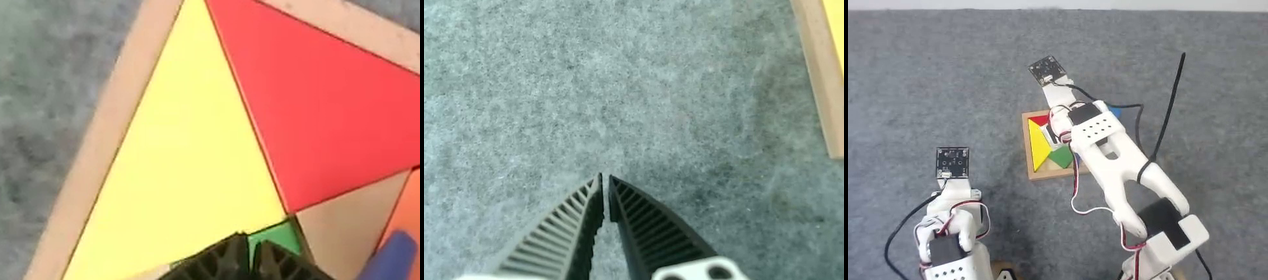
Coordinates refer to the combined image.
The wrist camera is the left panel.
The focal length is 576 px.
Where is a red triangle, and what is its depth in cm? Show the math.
Location: (345, 112)
Edge pixels: (286, 210), (360, 49)
Size in pixels = sqrt((360 - 286)^2 + (210 - 49)^2) = 177 px
Physical size: about 4.9 cm
Distance from the camera = focal length * physical size / size in pixels = 576 * 4.9 / 177 = 15.9 cm
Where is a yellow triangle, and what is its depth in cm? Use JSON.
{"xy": [180, 176], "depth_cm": 16.0}
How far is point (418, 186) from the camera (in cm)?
16.0
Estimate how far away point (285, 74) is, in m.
0.16
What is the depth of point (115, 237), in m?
0.16
